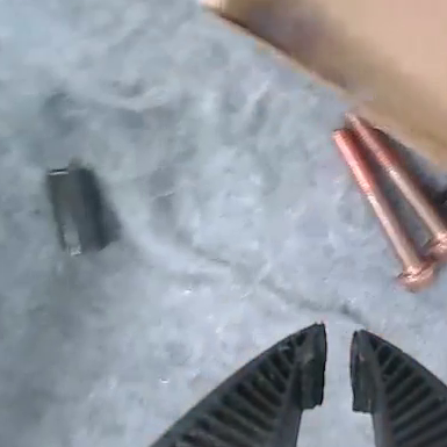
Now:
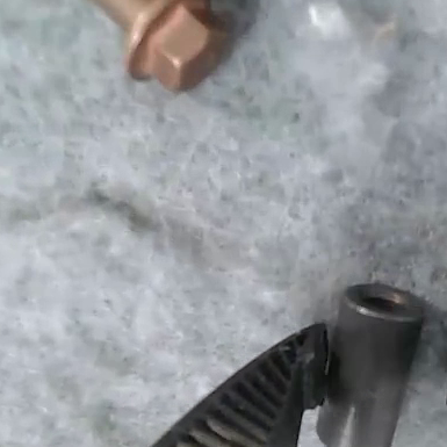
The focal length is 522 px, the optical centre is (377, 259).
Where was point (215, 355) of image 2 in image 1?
hidden
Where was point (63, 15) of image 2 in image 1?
[365, 247]
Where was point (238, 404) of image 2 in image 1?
on the gripper
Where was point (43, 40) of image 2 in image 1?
[352, 252]
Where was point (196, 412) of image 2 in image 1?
on the gripper
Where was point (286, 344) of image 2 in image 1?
on the gripper
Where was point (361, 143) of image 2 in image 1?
out of view
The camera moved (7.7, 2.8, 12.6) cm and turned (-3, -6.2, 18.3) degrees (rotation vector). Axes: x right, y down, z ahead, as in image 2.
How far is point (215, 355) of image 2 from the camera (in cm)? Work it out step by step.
Same point in image 1: hidden, so can't triangulate
Depth by eye ≈ 12.4 cm
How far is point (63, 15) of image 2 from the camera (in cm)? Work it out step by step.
Same point in image 1: (365, 247)
Lens distortion: small
With the camera's turn undone = (365, 247) rotated by (3, 6.2, -18.3) degrees = (413, 215)
Parallax in x = 413 - 63 = 350 px
Pixels from centre = 413 - 377 = 36 px
Depth = (focal length · move right - pixels from centre · move ahead) / parallax = (522 · 7.7 - 36 · 12.6) / 350 = (4019.4 - 453.6) / 350 = 3565.8 / 350 = 10.2 cm
